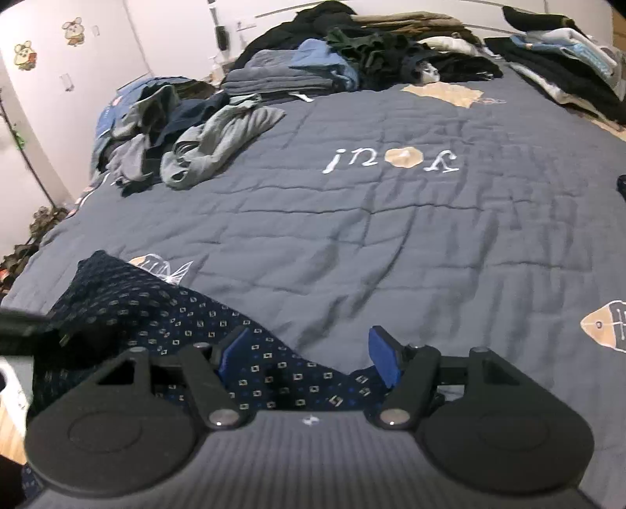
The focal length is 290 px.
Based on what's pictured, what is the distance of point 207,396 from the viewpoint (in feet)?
0.202

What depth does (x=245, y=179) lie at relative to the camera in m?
0.418

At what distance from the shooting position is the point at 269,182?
401 millimetres

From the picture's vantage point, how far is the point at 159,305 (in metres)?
0.197

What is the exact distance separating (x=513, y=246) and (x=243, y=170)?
393 mm

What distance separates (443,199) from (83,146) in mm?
2175

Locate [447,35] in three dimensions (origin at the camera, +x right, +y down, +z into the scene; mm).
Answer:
(639, -1063, 930)

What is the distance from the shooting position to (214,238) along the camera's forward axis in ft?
1.115

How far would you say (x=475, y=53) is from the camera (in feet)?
2.960

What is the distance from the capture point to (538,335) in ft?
0.595

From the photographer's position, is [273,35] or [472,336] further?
[273,35]

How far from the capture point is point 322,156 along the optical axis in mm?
424

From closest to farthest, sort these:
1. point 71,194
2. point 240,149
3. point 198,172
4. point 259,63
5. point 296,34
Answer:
point 198,172 < point 240,149 < point 259,63 < point 296,34 < point 71,194

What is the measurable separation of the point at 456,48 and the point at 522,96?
0.602 m

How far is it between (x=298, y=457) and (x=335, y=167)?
15.47 inches

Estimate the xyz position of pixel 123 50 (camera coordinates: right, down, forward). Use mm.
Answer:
(-1455, -1660, 1450)

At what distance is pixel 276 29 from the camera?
1.123 m

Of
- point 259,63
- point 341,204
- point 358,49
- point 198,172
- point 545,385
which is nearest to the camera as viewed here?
point 545,385

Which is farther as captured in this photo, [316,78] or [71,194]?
[71,194]

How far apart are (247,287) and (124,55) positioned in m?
2.464

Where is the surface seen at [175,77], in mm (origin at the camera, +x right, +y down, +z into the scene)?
(-645, -893, 1083)

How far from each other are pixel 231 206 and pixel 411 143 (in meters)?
0.290

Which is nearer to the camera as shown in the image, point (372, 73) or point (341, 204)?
point (341, 204)
